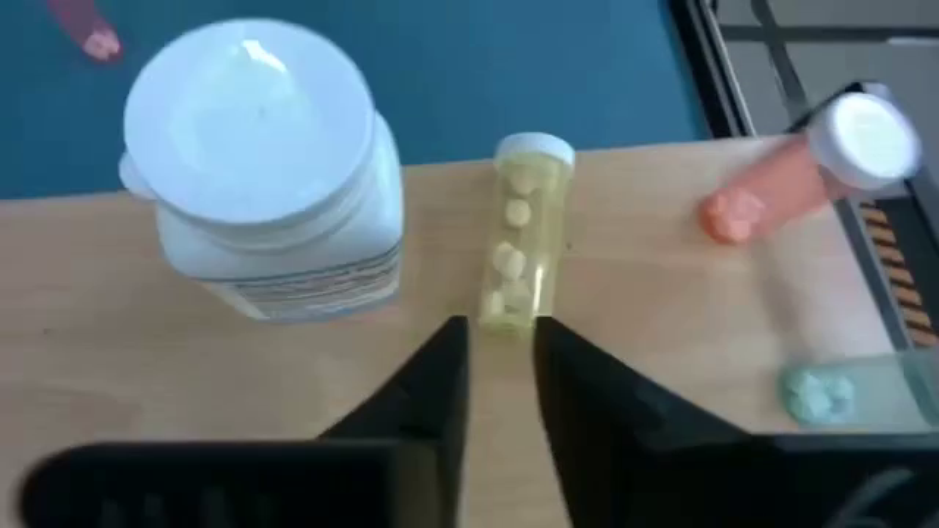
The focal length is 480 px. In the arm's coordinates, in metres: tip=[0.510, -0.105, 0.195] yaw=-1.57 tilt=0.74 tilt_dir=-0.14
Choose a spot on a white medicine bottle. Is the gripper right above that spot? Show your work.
White medicine bottle: pixel (258, 160)
Where the gripper would land: (481, 372)
Gap right in the image ~ -0.049 m
Gap up in the image ~ 0.020 m
Image right, in the arm's axes = (cos(yaw), sin(yaw)) = (cos(-1.57), sin(-1.57)) = (0.001, -1.000)
Image up, in the arm's axes = (-sin(yaw), cos(yaw)) = (1.000, 0.001)
Move = gap right * image right + gap up * image up = -0.049 * (0.001, -1.000) + 0.020 * (1.000, 0.001) = (0.020, 0.049) m
Goal = tip + move = (0.510, -0.105) + (0.020, 0.049) = (0.530, -0.056) m
Length of the move = sqrt(0.020**2 + 0.049**2) = 0.053 m
Lined up (within 0.02 m)? 0.053 >= 0.02, so no
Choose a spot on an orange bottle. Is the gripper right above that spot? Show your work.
Orange bottle: pixel (853, 154)
Where the gripper would land: (481, 372)
Gap right in the image ~ 0.093 m
Gap up in the image ~ 0.051 m
Image right, in the arm's axes = (cos(yaw), sin(yaw)) = (cos(-1.57), sin(-1.57)) = (0.001, -1.000)
Image up, in the arm's axes = (-sin(yaw), cos(yaw)) = (1.000, 0.001)
Move = gap right * image right + gap up * image up = 0.093 * (0.001, -1.000) + 0.051 * (1.000, 0.001) = (0.051, -0.093) m
Goal = tip + move = (0.510, -0.105) + (0.051, -0.093) = (0.561, -0.198) m
Length of the move = sqrt(0.051**2 + (-0.093)**2) = 0.106 m
Lined up (within 0.02 m)? 0.106 >= 0.02, so no
